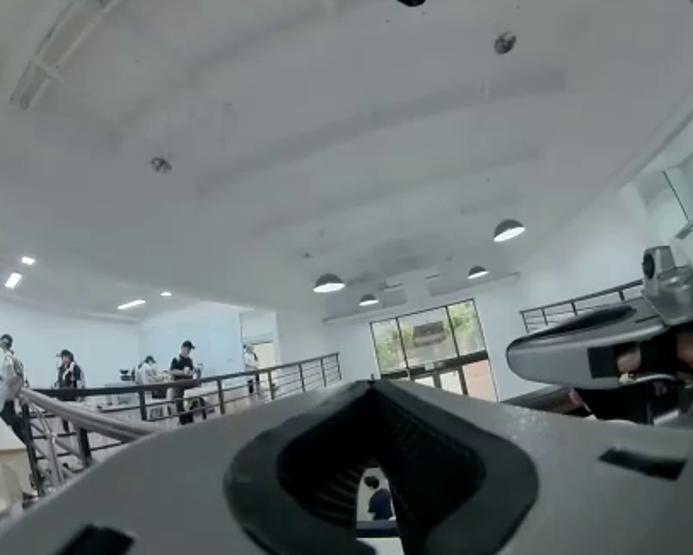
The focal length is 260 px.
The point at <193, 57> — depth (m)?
1.665 m
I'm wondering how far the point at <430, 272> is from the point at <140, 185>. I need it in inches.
247.8 in
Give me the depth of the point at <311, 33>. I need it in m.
1.719 m
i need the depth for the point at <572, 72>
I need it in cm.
198.9 cm
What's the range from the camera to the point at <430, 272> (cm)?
656.0 cm
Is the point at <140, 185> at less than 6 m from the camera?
yep
